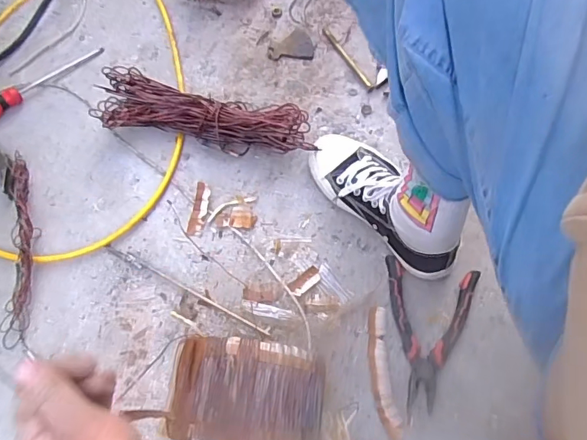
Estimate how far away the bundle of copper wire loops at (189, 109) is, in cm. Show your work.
Edge pixels: (96, 106), (317, 149)
Real size ≈ 33.6 cm
Size in pixels = sqrt((317 - 96)^2 + (149 - 106)^2) = 225 px
Focal length ≈ 460 px
Depth = focal length * real size / size in pixels = 460 * 33.6 / 225 = 68.7 cm
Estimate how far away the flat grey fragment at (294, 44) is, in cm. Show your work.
Edge pixels: (268, 47), (314, 47)
Real size ≈ 7.7 cm
Size in pixels = 314 - 268 = 46 px
Depth = focal length * real size / size in pixels = 460 * 7.7 / 46 = 77.0 cm
